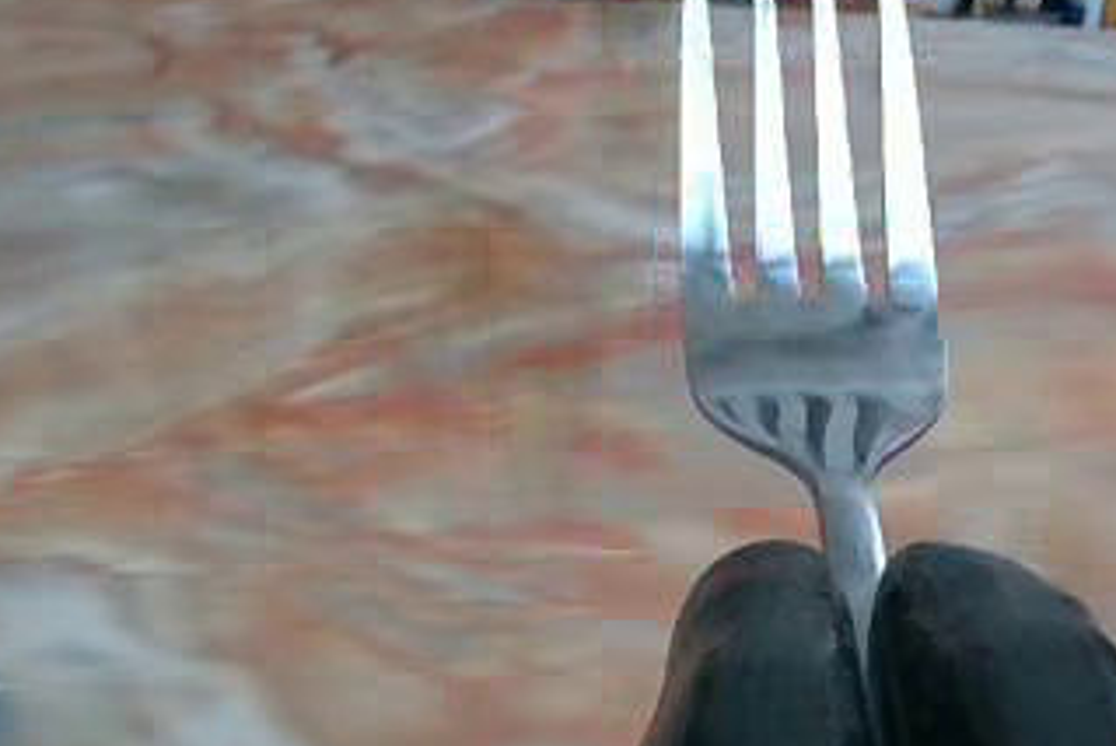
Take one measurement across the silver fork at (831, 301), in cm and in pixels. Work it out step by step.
Physical span ~ 2.4 cm
Edges: (683, 311), (934, 295)
Span in pixels = sqrt((934 - 683)**2 + (311 - 295)**2) = 252 px
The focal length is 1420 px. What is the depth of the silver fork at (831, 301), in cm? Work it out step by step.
Distance = focal length * physical span / span in pixels = 1420 * 2.4 / 252 = 13.5 cm
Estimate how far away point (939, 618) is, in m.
0.080
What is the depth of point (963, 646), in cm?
7.7
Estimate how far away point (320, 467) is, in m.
0.349
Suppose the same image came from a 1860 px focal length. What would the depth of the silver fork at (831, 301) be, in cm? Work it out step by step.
Distance = focal length * physical span / span in pixels = 1860 * 2.4 / 252 = 17.7 cm
